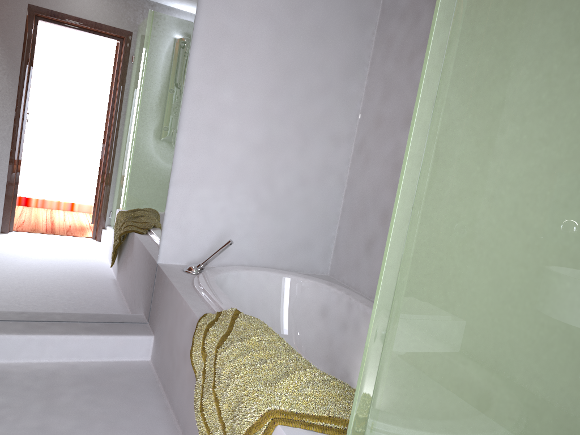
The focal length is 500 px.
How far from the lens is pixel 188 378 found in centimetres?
193

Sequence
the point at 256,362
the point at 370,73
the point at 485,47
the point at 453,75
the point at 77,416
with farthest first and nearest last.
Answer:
the point at 370,73
the point at 77,416
the point at 256,362
the point at 453,75
the point at 485,47

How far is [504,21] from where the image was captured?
834 mm

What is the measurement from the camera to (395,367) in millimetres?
975

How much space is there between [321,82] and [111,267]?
4.94 feet

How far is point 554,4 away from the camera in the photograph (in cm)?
75

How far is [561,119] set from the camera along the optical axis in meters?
0.72

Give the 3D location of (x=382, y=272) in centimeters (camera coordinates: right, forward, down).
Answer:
(18, 100, 11)

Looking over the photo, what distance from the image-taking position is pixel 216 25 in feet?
8.29

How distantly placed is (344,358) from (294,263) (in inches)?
27.5

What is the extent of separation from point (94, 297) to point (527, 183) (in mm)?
2227

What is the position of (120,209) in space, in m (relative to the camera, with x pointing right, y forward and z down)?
(-0.83, 2.47, -0.04)

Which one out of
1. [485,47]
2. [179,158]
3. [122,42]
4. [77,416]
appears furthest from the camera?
[179,158]

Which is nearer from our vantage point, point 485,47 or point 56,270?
point 485,47

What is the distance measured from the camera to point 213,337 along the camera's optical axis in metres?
1.69

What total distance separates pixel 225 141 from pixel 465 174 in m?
1.93

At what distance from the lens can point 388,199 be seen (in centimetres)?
265

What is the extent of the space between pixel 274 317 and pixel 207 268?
45cm

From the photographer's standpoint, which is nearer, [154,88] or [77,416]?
[77,416]

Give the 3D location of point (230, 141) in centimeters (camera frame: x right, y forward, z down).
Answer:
(-31, 267, -40)

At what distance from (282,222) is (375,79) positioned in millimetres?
977

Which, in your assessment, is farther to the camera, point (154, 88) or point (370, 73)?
point (370, 73)

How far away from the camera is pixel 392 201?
8.59 ft
